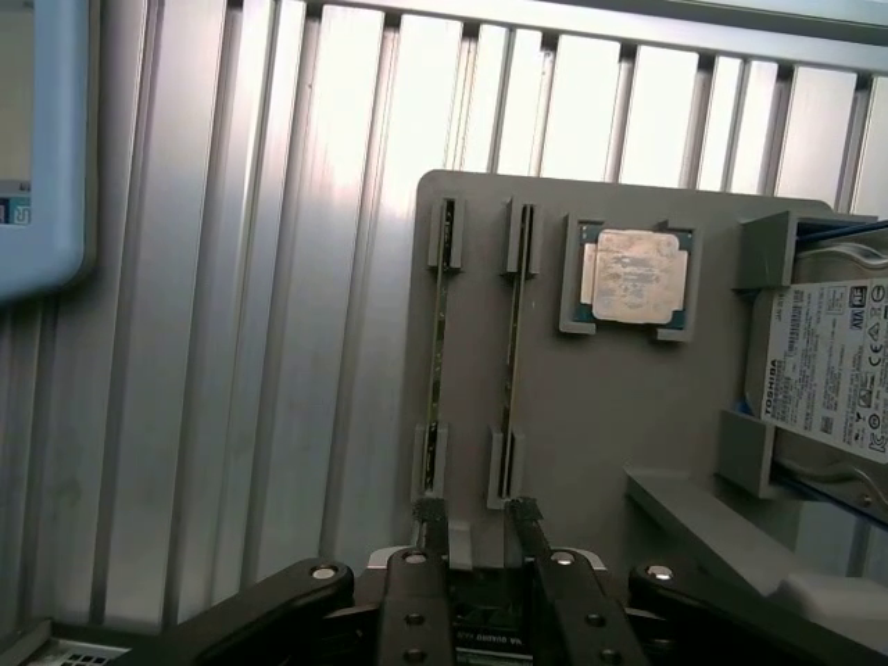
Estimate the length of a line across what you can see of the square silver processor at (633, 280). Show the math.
Real size ≈ 4.3 cm
Edge pixels: (630, 322), (638, 231)
Apparent size = √((638 − 630)² + (322 − 231)²) = 91 px
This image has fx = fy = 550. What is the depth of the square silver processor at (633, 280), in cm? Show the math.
Depth = focal length × real size / apparent size = 550 × 4.3 / 91 = 26.0 cm
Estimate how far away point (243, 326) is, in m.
0.278
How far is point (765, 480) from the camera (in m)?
0.236
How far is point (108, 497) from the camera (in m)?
0.282
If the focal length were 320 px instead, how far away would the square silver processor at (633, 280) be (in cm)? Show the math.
Depth = focal length × real size / apparent size = 320 × 4.3 / 91 = 15.1 cm
